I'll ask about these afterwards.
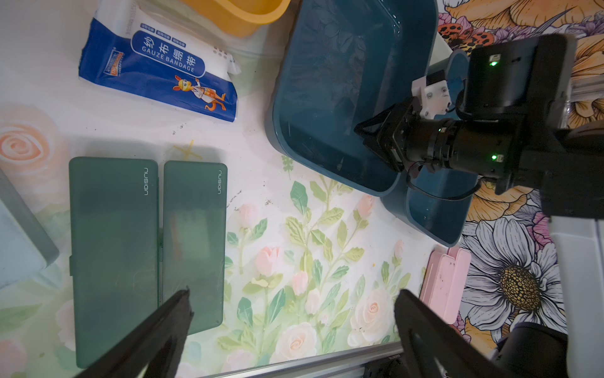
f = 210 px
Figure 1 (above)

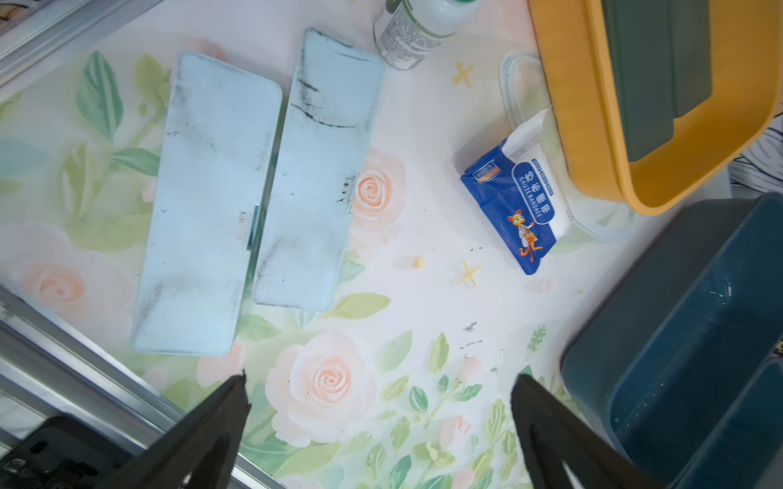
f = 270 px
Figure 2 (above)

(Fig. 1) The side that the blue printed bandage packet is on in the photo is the left.
